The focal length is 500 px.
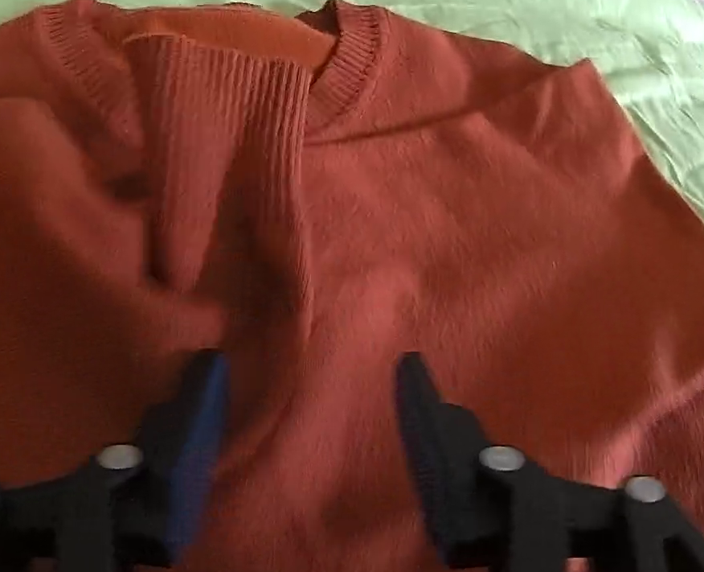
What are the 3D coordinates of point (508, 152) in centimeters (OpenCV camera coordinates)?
(6.7, -5.5, 19.8)

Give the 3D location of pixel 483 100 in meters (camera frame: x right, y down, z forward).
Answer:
(0.064, -0.086, 0.218)

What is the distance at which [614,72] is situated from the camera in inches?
10.34

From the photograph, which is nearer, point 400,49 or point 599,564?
point 599,564

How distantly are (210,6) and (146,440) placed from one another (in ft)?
0.58

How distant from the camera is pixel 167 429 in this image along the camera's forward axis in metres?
0.08

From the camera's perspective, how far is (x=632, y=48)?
11.20 inches

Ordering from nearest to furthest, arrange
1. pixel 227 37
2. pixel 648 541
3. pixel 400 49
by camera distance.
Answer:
pixel 648 541
pixel 227 37
pixel 400 49

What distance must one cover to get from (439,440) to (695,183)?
0.781 ft

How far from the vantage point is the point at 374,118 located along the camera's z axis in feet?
0.64

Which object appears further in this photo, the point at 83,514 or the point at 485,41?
the point at 485,41

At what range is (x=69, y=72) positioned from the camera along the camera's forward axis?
0.482 feet

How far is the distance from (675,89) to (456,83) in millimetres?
189

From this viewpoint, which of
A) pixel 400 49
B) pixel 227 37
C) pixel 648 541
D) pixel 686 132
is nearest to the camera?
pixel 648 541

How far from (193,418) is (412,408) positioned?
1.64 inches

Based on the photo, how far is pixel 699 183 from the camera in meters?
0.22

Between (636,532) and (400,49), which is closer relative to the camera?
(636,532)

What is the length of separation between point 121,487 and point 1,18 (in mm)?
225

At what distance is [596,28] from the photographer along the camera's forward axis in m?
0.29

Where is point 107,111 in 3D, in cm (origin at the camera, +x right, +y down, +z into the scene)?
(-8.4, -5.9, 14.8)

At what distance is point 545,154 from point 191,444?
0.19 metres

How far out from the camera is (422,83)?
8.33 inches

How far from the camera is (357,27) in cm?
20.6
